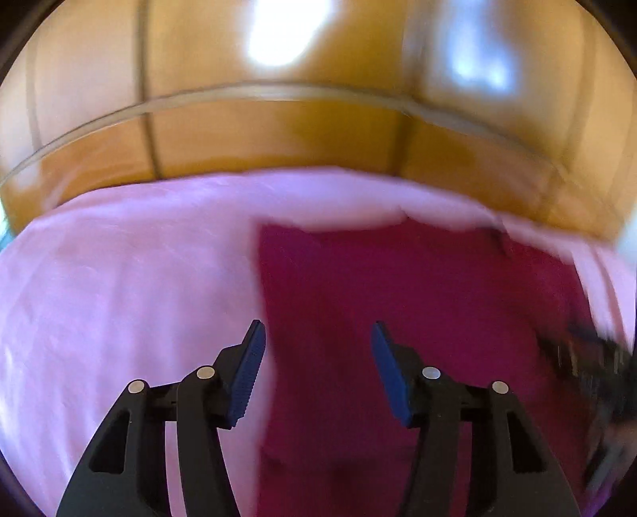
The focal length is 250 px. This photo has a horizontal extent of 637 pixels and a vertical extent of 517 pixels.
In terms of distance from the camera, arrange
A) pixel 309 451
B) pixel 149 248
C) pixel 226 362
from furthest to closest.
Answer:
pixel 149 248 → pixel 309 451 → pixel 226 362

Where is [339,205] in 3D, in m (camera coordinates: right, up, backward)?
(0.025, 0.070, -0.291)

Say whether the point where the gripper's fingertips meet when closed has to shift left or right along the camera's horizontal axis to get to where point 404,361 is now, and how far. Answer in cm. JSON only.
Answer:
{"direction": "right", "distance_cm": 3.3}

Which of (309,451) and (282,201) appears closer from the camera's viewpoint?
(309,451)

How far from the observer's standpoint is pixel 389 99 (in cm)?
27.9

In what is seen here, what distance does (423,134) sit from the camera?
0.312m

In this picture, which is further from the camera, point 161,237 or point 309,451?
point 161,237

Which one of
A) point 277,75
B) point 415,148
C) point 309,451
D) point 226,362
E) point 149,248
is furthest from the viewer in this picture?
point 415,148

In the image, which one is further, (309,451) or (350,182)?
(350,182)

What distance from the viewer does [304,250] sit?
8.36 inches

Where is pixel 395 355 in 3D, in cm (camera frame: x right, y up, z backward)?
(3.0, -3.6, -8.8)

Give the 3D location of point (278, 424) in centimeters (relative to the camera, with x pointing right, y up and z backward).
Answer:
(-2.4, -9.7, -12.2)

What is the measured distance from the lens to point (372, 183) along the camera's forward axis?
331mm

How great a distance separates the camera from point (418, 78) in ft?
0.824

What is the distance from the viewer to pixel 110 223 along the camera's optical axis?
245 mm

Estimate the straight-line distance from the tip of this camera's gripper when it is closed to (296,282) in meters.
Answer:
0.066

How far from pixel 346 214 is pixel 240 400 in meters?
0.240

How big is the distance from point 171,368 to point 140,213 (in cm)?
23.1

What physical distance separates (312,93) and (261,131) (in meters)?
0.094

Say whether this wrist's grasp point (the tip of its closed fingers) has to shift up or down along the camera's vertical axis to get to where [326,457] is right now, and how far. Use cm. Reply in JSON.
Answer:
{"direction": "down", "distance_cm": 7.4}

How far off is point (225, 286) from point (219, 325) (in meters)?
0.038

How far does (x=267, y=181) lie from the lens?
311 mm

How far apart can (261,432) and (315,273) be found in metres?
0.124

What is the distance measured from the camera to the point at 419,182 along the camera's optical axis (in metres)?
0.372

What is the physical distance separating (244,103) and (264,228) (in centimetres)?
20.2

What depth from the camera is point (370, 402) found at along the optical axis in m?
0.124

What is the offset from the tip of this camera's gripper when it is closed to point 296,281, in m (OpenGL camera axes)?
(-0.018, 0.021, -0.061)
